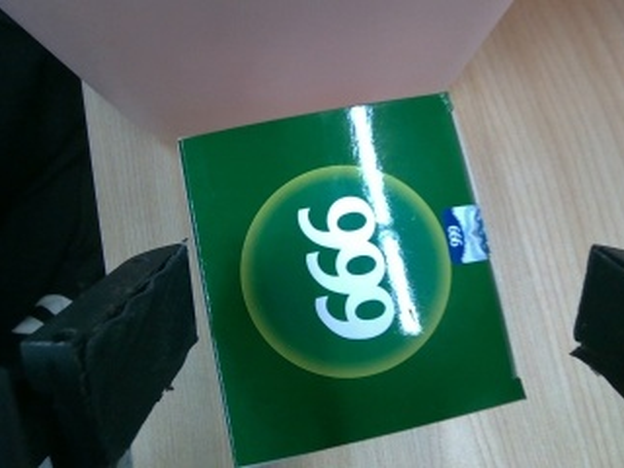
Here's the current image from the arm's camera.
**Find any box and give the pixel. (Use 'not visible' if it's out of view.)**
[348, 279]

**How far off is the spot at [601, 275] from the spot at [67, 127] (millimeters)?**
273 millimetres

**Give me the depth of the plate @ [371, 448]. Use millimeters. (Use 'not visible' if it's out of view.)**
not visible

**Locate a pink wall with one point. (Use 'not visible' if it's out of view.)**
[256, 49]

